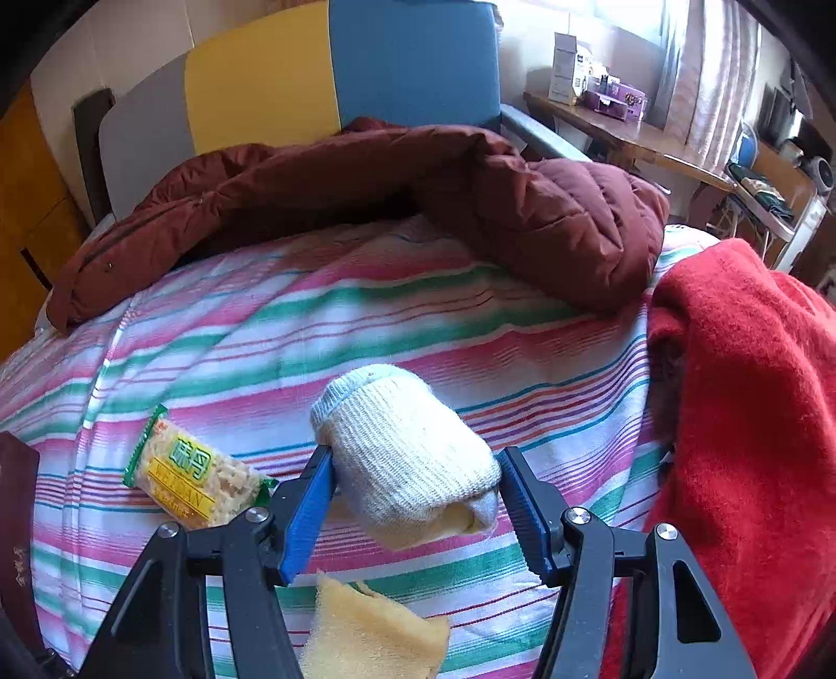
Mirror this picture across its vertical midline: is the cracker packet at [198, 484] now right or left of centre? Right
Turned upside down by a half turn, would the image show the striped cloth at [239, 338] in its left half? No
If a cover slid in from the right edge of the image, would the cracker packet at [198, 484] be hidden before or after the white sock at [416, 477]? After
